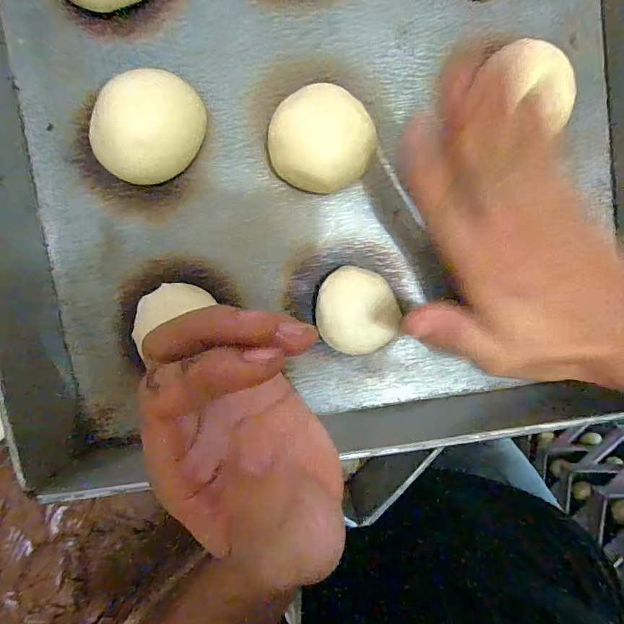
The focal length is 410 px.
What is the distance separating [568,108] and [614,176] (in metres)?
0.072

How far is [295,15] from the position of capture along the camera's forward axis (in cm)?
26.9

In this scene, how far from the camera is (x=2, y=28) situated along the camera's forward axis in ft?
0.864

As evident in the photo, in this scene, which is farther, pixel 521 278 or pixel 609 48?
pixel 609 48

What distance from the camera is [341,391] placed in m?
0.291

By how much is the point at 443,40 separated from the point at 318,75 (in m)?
0.087

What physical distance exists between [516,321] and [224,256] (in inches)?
7.38

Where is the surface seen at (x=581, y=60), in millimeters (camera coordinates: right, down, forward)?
(182, -170, 279)

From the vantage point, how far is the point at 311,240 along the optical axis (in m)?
0.289

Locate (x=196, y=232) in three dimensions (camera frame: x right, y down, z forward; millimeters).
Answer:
(-79, -55, 284)

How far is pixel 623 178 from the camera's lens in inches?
11.06

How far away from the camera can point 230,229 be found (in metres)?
0.285

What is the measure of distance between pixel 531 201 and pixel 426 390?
0.143 meters

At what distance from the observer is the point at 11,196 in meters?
0.256

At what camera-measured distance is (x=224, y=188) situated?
11.07 inches

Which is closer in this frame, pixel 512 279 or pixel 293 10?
pixel 512 279

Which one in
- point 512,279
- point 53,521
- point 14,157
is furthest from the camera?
point 53,521

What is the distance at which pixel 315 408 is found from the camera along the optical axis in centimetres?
28.7

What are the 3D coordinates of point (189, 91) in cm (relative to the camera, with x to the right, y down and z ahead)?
(-7.7, -13.8, 25.9)

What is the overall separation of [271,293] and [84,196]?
140 mm

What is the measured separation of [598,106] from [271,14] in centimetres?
22.8

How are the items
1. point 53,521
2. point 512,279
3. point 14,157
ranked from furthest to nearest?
point 53,521, point 14,157, point 512,279

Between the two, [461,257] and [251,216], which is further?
[251,216]
